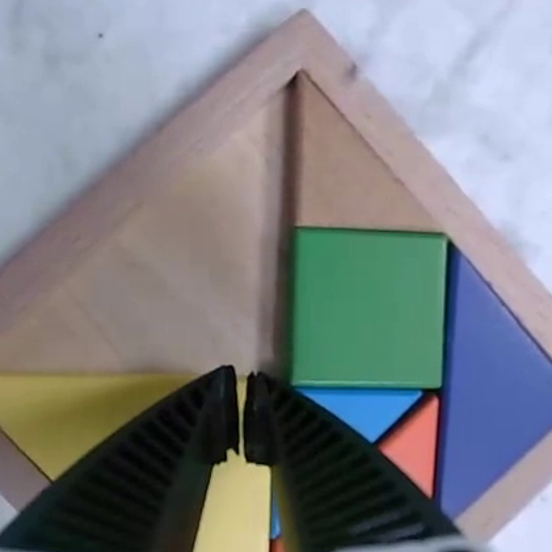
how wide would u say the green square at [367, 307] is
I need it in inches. 1.4 inches
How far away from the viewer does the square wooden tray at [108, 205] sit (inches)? 5.2 inches
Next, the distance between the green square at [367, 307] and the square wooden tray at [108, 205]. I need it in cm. 6.2 centimeters
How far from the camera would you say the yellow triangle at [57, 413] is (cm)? 13.1 centimeters
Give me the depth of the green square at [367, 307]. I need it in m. 0.132 meters
